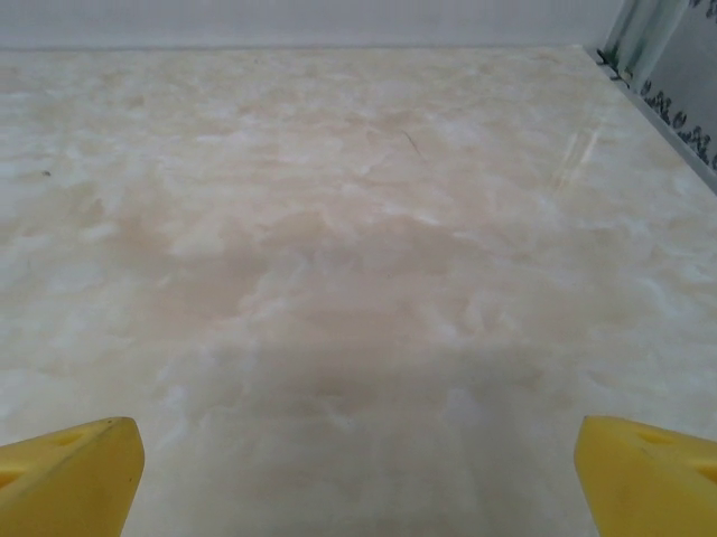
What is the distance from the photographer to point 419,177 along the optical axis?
26.8cm

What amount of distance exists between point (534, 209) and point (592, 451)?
18.8cm

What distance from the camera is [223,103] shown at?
0.316 meters

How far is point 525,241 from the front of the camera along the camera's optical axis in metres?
0.236

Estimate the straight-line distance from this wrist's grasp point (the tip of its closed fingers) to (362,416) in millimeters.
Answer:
81

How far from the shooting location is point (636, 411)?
0.579 ft

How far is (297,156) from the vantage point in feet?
0.911

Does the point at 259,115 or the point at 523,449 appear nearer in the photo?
the point at 523,449

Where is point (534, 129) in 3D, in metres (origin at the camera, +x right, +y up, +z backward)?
(0.124, 0.101, -0.308)

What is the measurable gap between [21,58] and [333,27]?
0.254m

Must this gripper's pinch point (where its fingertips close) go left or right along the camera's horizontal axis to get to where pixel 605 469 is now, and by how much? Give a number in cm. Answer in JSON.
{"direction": "right", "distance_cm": 4.7}

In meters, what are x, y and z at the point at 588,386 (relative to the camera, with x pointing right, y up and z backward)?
(0.096, -0.047, -0.183)

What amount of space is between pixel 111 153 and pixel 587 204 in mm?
292

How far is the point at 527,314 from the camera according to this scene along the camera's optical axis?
0.205 meters

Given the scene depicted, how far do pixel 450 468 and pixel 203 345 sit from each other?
0.112m

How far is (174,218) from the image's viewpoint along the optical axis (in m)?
0.239

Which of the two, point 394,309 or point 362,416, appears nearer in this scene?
point 362,416

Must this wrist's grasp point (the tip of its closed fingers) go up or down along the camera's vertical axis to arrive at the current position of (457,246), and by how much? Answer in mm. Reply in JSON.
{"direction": "up", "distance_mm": 49}

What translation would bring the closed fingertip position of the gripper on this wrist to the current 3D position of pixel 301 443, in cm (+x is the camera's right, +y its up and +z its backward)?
(-2.2, -2.8, -7.1)

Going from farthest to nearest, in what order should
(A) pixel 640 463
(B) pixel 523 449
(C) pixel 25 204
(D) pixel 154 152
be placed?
(D) pixel 154 152 → (C) pixel 25 204 → (B) pixel 523 449 → (A) pixel 640 463

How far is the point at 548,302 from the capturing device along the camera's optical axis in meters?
0.210

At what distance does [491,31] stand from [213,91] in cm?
25.7

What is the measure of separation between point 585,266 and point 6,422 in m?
0.265

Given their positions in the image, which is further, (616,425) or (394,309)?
(394,309)

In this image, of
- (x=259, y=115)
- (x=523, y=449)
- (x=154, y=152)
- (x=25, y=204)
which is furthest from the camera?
(x=259, y=115)

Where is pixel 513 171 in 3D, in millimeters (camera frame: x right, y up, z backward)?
(97, 64, -275)

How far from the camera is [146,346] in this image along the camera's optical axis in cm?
18.8
